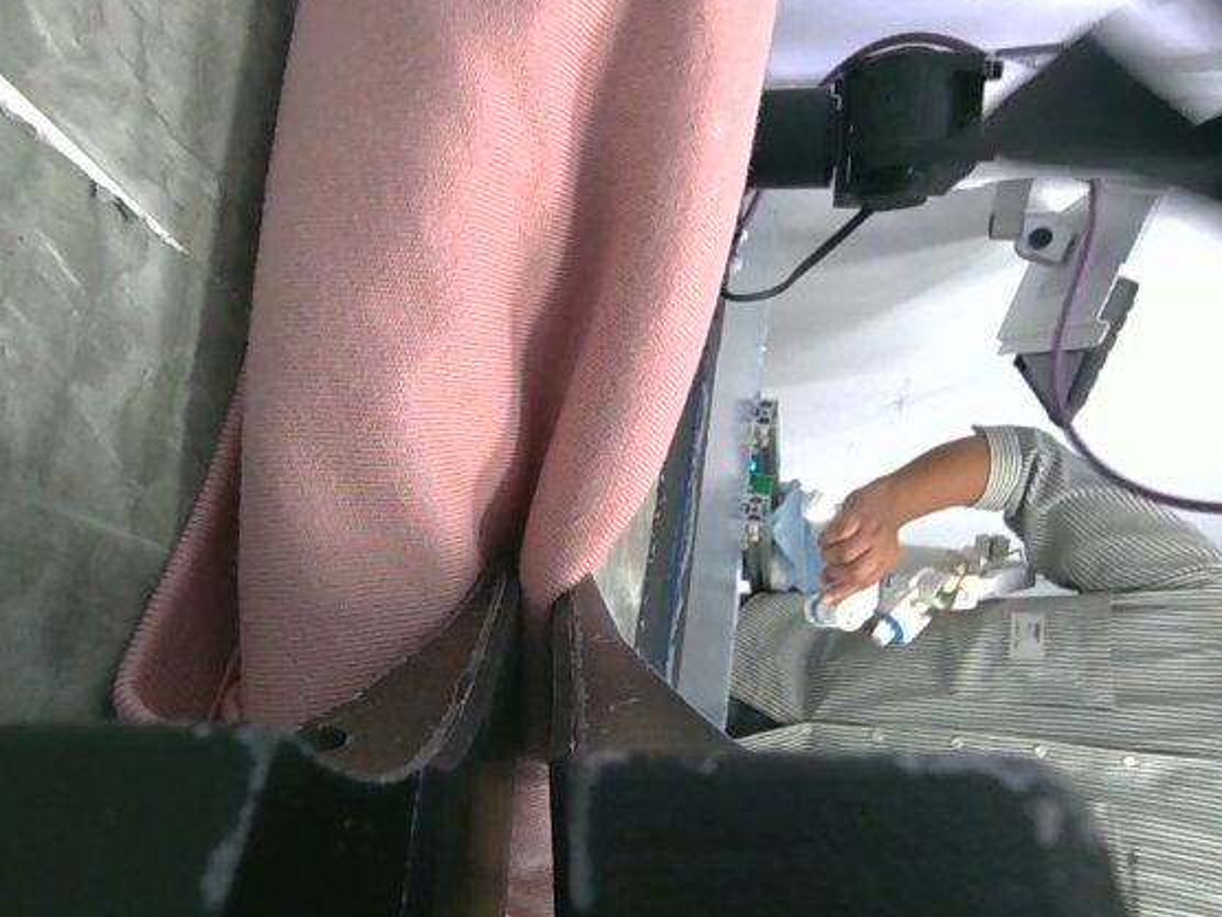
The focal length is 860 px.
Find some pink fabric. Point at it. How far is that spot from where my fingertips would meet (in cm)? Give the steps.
Where the fingertips would meet: at (543, 585), depth ≈ 14.9 cm
Pink fabric: at (508, 157), depth ≈ 12.2 cm
Forward = object depth - fingertip depth = 12.2 - 14.9 = -2.7 cm
Right of the fingertips ≈ -0.4 cm
Down from the fingertips ≈ -6.4 cm
Total distance = √(forward² + right² + down²) = √((-2.7)² + (-0.4)² + (-6.4)²) = 7.0 cm
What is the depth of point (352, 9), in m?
0.116
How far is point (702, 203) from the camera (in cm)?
13.0
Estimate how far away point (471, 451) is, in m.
0.128
